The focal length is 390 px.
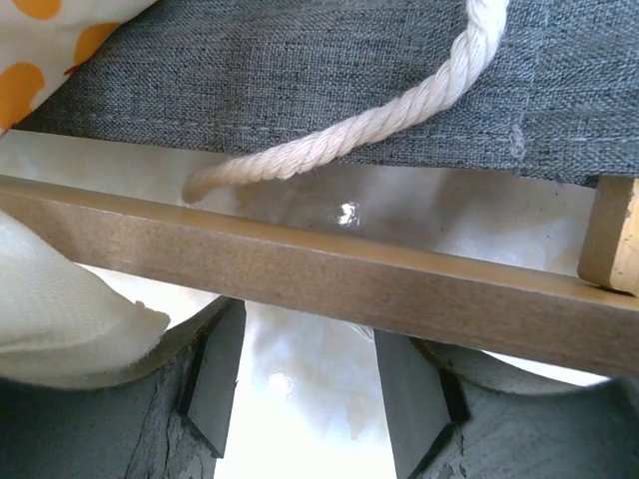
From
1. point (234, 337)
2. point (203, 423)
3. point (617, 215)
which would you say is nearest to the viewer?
point (617, 215)

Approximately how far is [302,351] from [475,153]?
0.366 ft

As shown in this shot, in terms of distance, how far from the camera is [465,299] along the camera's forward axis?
0.068 metres

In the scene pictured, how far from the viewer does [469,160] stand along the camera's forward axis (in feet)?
0.247

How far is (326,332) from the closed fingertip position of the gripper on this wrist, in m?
0.019

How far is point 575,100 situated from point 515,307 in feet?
0.126

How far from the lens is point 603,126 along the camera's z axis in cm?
6.6

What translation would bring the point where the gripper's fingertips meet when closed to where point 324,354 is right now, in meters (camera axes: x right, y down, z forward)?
(0.006, 0.025, 0.009)

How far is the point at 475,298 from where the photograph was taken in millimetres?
68

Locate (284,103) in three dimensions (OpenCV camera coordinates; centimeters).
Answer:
(-0.8, -3.1, 8.5)

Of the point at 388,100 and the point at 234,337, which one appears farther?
the point at 234,337

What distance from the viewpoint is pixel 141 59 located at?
0.092 metres

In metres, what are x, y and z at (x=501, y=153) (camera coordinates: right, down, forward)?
(0.034, -0.017, 0.073)

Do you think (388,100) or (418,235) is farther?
(418,235)

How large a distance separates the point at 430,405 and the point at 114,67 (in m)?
0.105

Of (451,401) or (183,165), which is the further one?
(183,165)

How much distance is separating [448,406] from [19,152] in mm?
208

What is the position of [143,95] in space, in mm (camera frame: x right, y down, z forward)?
(-42, -35, 93)

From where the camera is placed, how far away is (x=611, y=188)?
0.220ft

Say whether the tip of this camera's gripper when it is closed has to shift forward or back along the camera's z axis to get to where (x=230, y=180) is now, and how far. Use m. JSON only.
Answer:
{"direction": "back", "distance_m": 0.056}

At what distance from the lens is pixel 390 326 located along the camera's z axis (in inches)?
2.90

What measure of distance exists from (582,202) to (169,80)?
0.457ft

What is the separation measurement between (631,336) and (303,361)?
11.8cm

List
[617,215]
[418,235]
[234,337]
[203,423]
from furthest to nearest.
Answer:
[418,235], [234,337], [203,423], [617,215]

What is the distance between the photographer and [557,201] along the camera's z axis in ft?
0.458

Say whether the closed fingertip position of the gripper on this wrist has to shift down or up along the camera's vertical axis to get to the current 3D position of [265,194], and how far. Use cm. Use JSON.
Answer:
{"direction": "up", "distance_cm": 4.0}

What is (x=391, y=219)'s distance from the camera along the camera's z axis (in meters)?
0.150
